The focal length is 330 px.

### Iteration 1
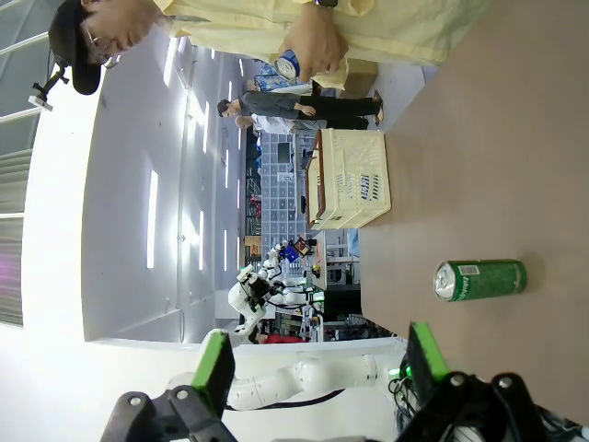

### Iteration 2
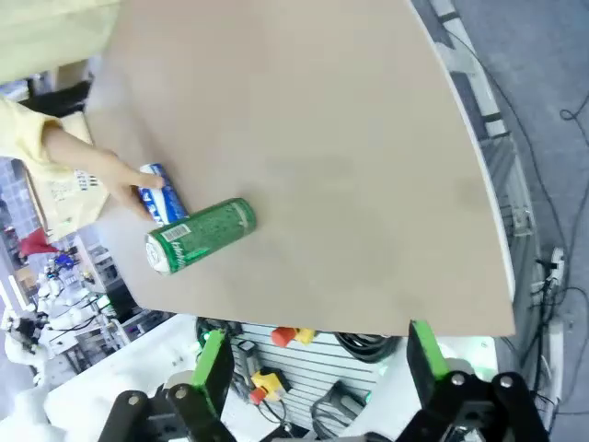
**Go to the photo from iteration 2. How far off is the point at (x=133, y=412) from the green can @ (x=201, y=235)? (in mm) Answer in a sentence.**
A string stretched from the green can @ (x=201, y=235) to the point at (x=133, y=412) would measure 266 mm.

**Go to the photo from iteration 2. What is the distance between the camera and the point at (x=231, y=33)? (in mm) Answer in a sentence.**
In camera coordinates, the point at (x=231, y=33) has a depth of 298 mm.

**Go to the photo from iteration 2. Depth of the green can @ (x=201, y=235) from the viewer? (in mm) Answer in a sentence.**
The distance between the camera and the green can @ (x=201, y=235) comes out to 340 mm.

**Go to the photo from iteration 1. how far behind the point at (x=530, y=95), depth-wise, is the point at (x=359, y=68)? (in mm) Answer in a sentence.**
The depth gap between the point at (x=530, y=95) and the farther point at (x=359, y=68) is 2547 mm.

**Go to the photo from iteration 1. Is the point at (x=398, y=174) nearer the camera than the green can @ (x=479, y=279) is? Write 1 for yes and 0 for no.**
0

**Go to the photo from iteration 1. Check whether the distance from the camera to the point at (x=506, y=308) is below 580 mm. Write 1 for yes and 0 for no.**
1

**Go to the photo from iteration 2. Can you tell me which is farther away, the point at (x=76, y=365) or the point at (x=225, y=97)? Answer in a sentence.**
When the point at (x=76, y=365) and the point at (x=225, y=97) are compared by camera distance, the farther is the point at (x=76, y=365).

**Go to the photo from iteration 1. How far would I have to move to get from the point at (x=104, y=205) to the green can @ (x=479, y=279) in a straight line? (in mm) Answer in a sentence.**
The green can @ (x=479, y=279) lies at a distance from the point at (x=104, y=205) of about 2345 mm.

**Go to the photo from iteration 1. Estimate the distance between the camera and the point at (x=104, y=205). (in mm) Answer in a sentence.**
The point at (x=104, y=205) is at a depth of 2073 mm.

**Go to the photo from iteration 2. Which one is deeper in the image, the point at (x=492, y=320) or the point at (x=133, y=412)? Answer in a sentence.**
When the point at (x=133, y=412) and the point at (x=492, y=320) are compared by camera distance, the farther is the point at (x=492, y=320).

